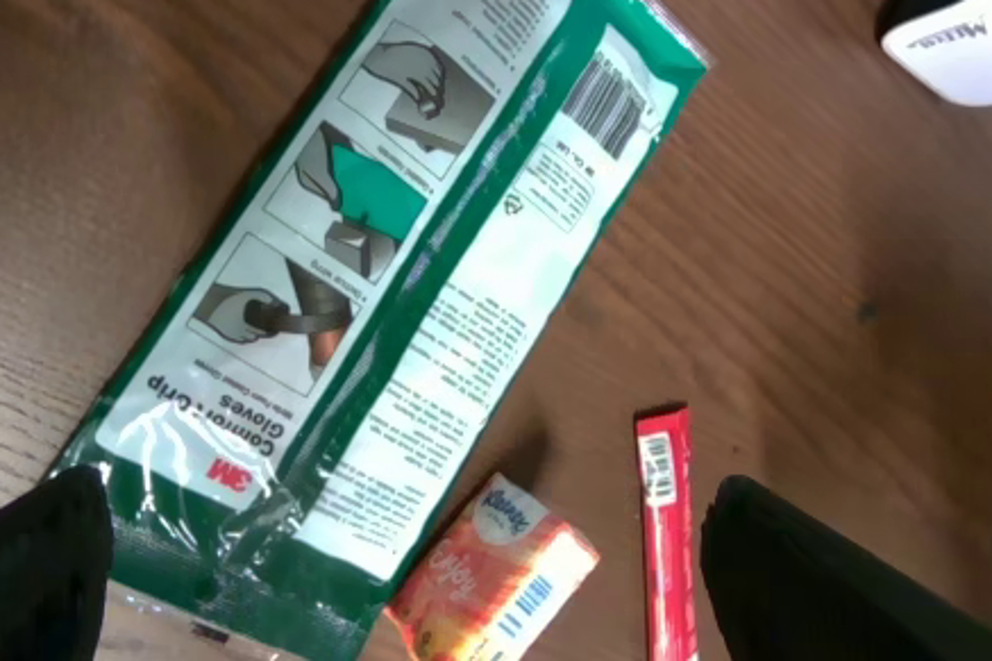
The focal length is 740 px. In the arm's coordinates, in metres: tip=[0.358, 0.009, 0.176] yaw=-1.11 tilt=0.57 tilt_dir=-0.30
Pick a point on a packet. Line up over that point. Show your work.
Packet: pixel (293, 410)
Going straight down, the gripper lands at: (206, 323)
Error right in the picture ≈ 0.031 m
Error up in the picture ≈ -0.032 m
Picture right, in the arm's axes = (cos(yaw), sin(yaw)) = (cos(-1.11), sin(-1.11)) = (0.445, -0.896)
Picture up, in the arm's axes = (-sin(yaw), cos(yaw)) = (0.896, 0.445)
Move = error right * picture right + error up * picture up = 0.031 * (0.445, -0.896) + (-0.032) * (0.896, 0.445) = (-0.015, -0.042) m
Goal = tip + move = (0.358, 0.009) + (-0.015, -0.042) = (0.343, -0.033) m
Length of the move = sqrt((-0.015)^2 + (-0.042)^2) = 0.045 m
Lined up to begin with (within 0.02 m)? 0.045 >= 0.02, so no
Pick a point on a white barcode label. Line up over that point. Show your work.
White barcode label: pixel (657, 448)
Going straight down, the gripper lands at: (206, 323)
Error right in the picture ≈ 0.202 m
Error up in the picture ≈ -0.069 m
Picture right, in the arm's axes = (cos(yaw), sin(yaw)) = (cos(-1.11), sin(-1.11)) = (0.445, -0.896)
Picture up, in the arm's axes = (-sin(yaw), cos(yaw)) = (0.896, 0.445)
Move = error right * picture right + error up * picture up = 0.202 * (0.445, -0.896) + (-0.069) * (0.896, 0.445) = (0.028, -0.212) m
Goal = tip + move = (0.358, 0.009) + (0.028, -0.212) = (0.386, -0.203) m
Length of the move = sqrt(0.028^2 + (-0.212)^2) = 0.214 m
Lined up to begin with (within 0.02 m)? 0.214 >= 0.02, so no
